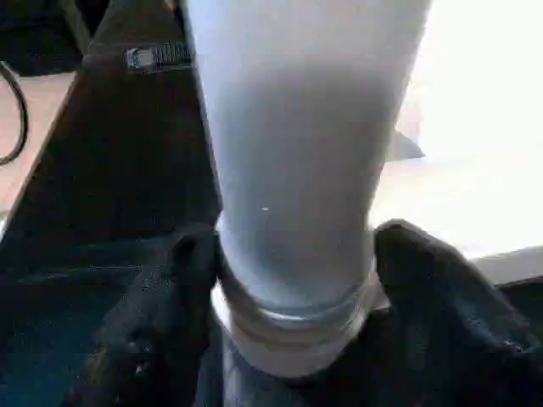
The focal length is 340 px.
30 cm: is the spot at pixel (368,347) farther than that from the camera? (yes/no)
No.
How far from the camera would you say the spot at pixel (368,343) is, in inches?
Roughly 5.6 in from the viewpoint.
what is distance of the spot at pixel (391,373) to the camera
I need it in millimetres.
About 136 mm from the camera.
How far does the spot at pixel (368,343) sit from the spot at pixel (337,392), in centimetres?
roughly 2.4 cm
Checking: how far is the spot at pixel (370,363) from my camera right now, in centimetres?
The camera is 13.8 cm from the spot at pixel (370,363).
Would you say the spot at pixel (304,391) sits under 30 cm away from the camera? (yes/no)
Yes.
